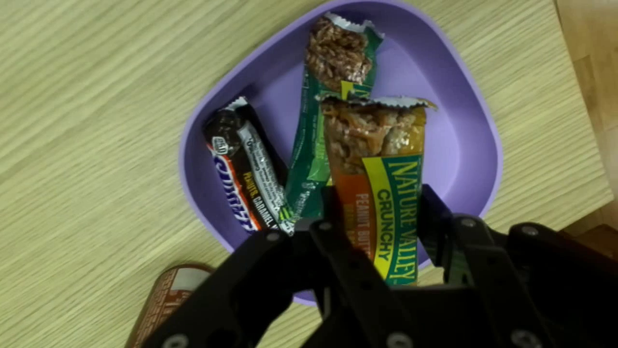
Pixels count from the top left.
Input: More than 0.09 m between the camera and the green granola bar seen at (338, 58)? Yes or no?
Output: yes
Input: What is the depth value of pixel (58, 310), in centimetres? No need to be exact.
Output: approx. 27 cm
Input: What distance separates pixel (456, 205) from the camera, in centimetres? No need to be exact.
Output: approx. 26 cm
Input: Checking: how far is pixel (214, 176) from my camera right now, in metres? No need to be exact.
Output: approx. 0.23 m
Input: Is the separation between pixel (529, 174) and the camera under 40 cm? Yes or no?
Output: yes
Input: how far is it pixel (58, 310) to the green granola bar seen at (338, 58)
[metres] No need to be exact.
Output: approx. 0.28 m
